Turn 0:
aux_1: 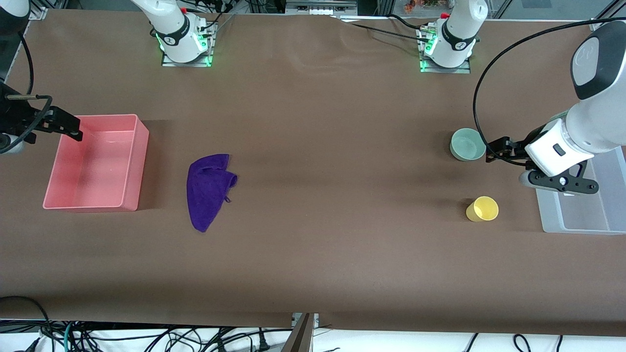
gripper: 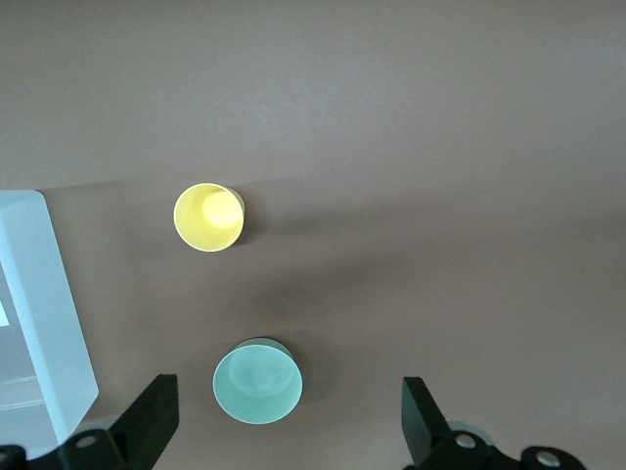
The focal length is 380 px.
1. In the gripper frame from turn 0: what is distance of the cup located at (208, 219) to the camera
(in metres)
I'd say 0.479 metres.
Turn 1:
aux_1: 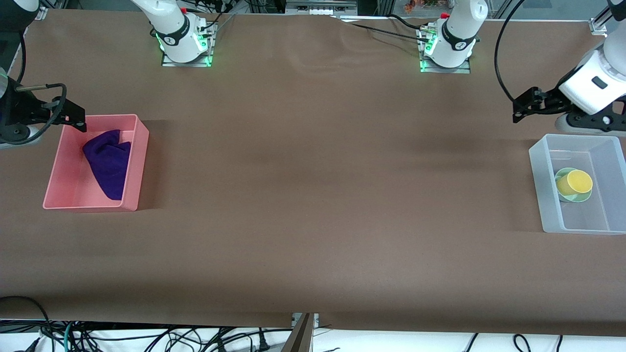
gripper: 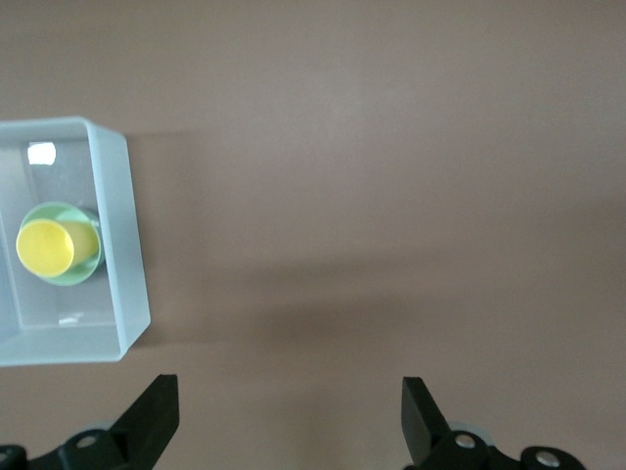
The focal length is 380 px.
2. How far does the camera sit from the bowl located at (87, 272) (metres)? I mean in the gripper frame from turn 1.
That's 0.538 metres.
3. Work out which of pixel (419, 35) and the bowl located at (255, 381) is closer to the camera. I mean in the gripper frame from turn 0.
Pixel (419, 35) is closer to the camera.
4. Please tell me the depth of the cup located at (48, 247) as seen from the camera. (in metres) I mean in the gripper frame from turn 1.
About 0.499 metres.
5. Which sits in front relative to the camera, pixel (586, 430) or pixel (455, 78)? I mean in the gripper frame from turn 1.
That's pixel (455, 78).
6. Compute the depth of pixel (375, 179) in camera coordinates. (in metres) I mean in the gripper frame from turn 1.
It's 0.566 metres away.
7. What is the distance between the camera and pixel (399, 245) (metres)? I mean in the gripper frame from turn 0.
Around 0.515 metres.
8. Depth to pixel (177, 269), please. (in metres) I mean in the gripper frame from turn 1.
About 0.595 metres from the camera.
